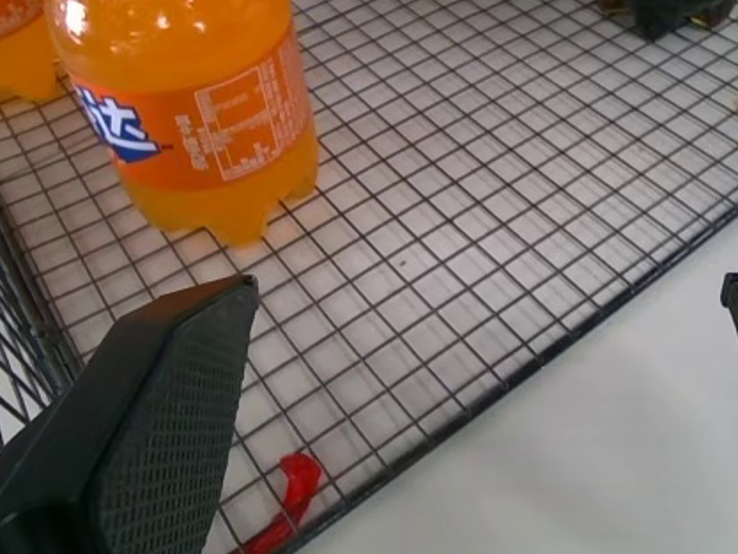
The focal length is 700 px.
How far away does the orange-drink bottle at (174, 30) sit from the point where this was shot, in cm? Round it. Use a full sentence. Along the camera's viewing axis, the orange-drink bottle at (174, 30) is 17 centimeters out.
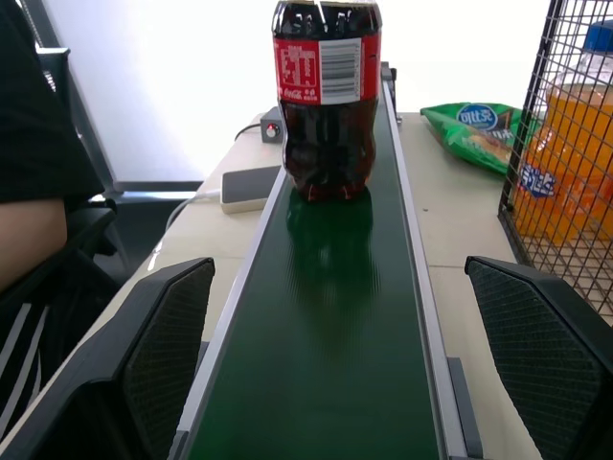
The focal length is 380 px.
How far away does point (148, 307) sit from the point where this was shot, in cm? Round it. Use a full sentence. Along the camera's viewing axis, point (148, 307) is 7 centimeters out.
